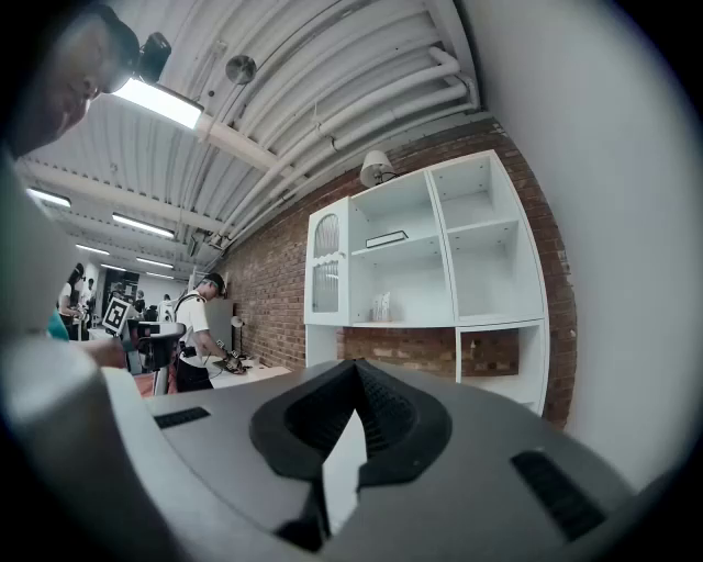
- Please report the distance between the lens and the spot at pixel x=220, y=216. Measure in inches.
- 98.0 inches
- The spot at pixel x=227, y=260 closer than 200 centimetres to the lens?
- No
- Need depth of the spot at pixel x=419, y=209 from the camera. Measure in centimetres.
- 85.4 centimetres
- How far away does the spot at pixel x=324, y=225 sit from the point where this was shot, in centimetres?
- 89.2 centimetres
